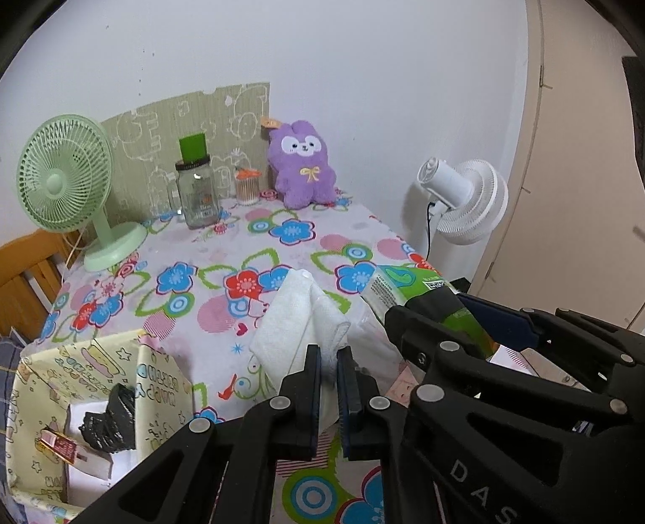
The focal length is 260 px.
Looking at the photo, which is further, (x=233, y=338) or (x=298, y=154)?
(x=298, y=154)

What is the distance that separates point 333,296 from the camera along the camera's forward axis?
33.4 centimetres

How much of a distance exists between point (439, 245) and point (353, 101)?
74.0 cm

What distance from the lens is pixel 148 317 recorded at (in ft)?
0.96

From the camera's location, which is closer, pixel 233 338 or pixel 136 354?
pixel 136 354

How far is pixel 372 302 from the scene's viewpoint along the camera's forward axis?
5.36 inches

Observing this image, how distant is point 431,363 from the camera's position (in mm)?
75

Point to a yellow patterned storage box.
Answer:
[83, 408]

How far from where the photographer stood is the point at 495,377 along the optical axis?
54mm

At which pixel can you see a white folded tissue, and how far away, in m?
(295, 317), 0.143 m

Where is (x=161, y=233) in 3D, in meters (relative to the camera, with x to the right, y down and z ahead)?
(-0.347, -0.069, 0.480)

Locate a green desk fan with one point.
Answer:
(66, 177)

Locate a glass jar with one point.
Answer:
[196, 189]

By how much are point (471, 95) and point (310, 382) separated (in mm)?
1027

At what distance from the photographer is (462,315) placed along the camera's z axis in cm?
11.1

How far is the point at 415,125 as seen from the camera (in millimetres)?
691

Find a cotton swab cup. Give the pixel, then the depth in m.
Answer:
(248, 186), 0.541 m

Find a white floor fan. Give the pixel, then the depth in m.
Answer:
[465,198], 0.657 m

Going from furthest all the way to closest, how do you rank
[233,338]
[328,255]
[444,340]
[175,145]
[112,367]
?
[175,145] → [328,255] → [233,338] → [112,367] → [444,340]

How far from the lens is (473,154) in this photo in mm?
836

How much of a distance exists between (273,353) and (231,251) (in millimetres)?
314

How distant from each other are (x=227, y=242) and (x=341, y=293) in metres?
0.23

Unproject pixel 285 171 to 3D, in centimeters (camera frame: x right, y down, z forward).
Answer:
(-7.9, -19.4, 52.6)
